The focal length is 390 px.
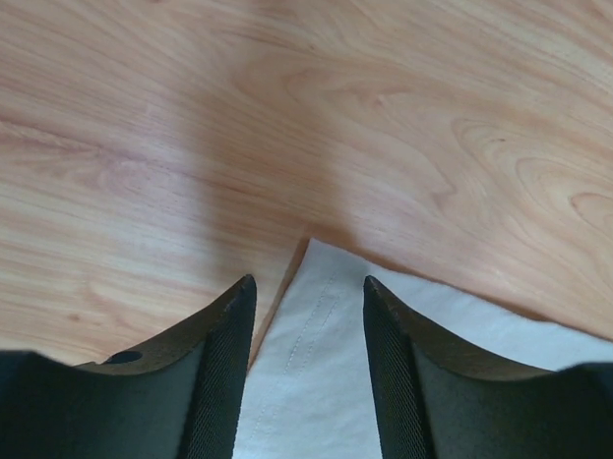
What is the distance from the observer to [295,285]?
0.154 m

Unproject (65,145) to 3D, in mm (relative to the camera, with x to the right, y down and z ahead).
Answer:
(-78, -27, 124)

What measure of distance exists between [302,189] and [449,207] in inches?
2.26

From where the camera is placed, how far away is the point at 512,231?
154mm

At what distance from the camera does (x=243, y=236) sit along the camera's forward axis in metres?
0.143

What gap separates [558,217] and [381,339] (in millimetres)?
100

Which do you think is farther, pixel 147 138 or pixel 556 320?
pixel 556 320

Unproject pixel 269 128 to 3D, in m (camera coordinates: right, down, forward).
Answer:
(-0.012, -0.034, 0.129)

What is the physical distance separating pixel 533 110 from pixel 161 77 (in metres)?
0.126

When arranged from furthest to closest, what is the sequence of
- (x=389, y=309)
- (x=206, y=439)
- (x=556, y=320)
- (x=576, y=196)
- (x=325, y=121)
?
(x=556, y=320) → (x=576, y=196) → (x=325, y=121) → (x=389, y=309) → (x=206, y=439)

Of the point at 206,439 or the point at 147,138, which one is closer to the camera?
the point at 206,439

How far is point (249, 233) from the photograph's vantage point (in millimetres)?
143

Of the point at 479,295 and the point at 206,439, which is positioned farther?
the point at 479,295

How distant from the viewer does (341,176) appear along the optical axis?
0.138 m

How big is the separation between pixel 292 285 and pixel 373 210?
0.044m

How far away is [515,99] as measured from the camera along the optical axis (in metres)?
0.132

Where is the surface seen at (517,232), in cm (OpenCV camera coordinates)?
(8.6, 0.1, 15.5)

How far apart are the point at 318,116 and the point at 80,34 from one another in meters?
0.074

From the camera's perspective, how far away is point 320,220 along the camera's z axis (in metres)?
0.144

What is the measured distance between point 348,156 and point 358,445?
0.154 m

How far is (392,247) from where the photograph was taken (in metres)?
0.152

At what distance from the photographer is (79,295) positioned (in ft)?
0.480

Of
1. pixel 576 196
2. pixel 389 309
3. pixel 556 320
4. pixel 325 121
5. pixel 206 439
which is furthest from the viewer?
pixel 556 320
